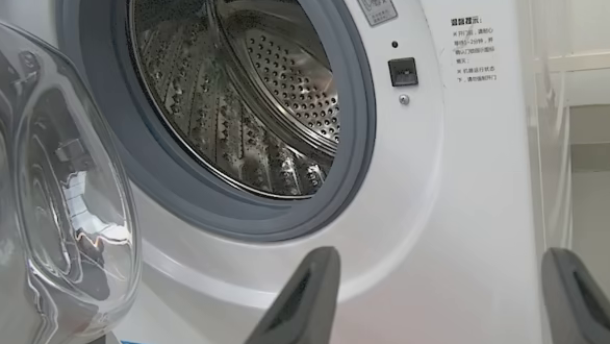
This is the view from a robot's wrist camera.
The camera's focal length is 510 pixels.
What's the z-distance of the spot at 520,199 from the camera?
It's 15.2 inches away.
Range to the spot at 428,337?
The depth is 19.8 inches.
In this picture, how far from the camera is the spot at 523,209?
Somewhere near 15.3 inches.
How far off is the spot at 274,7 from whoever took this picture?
Close to 30.4 inches.
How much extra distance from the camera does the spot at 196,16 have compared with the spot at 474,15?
16.6 inches.
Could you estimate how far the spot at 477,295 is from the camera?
That's 17.8 inches.
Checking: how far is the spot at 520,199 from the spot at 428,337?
They're about 7.5 inches apart.
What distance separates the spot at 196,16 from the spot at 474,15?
They're about 20.0 inches apart.
